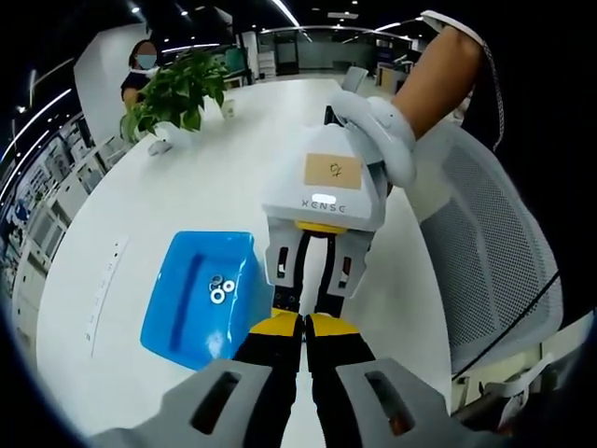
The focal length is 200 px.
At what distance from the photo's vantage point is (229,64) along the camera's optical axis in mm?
1181

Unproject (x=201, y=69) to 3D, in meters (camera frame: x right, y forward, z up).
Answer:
(-0.307, 0.396, 0.468)

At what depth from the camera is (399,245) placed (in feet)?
0.874

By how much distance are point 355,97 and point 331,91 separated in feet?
3.672

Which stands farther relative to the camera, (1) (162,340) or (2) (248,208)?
(2) (248,208)

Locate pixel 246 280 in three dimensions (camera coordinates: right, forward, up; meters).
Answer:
(-0.064, 0.211, -0.064)

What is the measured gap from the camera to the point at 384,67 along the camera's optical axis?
3636 millimetres

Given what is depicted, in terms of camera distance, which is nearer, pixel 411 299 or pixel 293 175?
pixel 293 175

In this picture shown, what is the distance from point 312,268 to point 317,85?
52.27 inches

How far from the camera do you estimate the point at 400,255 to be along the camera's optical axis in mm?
256

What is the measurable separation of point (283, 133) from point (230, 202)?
0.298 m

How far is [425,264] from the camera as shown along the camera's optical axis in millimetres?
242

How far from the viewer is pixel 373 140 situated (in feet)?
0.270

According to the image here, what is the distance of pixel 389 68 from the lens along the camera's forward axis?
3.588 meters

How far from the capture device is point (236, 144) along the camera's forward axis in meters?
0.515

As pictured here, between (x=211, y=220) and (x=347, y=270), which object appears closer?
(x=347, y=270)

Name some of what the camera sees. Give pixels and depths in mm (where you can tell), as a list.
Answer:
- mesh chair [486,270]
- container [201,288]: 235 mm

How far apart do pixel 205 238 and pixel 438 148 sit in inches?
17.22
